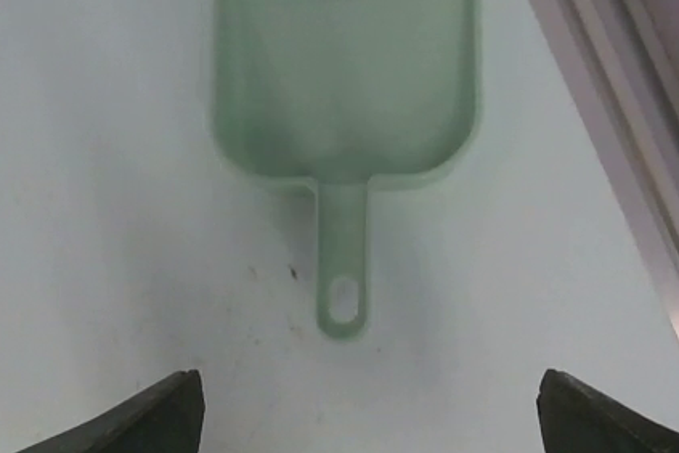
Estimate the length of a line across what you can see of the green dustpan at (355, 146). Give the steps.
Physical size ≈ 13.3 cm
Opposite edges: (220, 146), (463, 146)
Apparent size = 463 - 220 = 243 px
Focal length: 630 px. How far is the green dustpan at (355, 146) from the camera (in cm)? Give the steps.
Depth = focal length * physical size / apparent size = 630 * 13.3 / 243 = 34.5 cm
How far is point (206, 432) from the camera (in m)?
0.342
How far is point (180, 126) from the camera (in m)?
0.350
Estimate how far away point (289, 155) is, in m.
0.343
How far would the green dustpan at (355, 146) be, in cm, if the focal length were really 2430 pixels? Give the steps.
Depth = focal length * physical size / apparent size = 2430 * 13.3 / 243 = 133.0 cm
